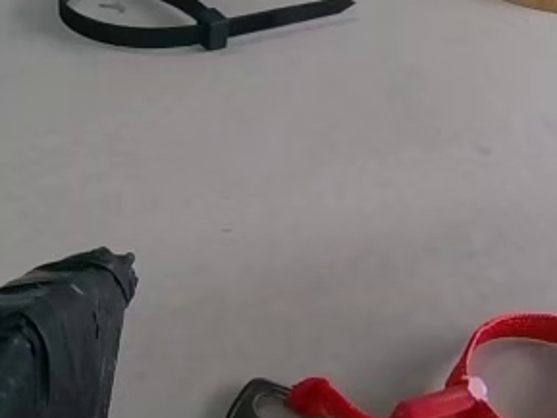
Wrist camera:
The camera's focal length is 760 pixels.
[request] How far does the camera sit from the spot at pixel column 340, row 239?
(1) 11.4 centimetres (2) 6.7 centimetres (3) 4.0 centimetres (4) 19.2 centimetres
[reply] (4) 19.2 centimetres
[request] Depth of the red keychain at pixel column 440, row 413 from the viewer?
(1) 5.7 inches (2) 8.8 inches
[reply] (1) 5.7 inches
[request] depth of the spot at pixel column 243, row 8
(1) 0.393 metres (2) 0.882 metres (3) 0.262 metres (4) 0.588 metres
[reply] (3) 0.262 metres
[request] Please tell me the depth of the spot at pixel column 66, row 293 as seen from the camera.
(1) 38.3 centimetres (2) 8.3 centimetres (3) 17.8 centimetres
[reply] (2) 8.3 centimetres
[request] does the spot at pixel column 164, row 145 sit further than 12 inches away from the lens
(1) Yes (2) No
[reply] (2) No
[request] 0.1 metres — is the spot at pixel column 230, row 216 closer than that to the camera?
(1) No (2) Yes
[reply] (1) No
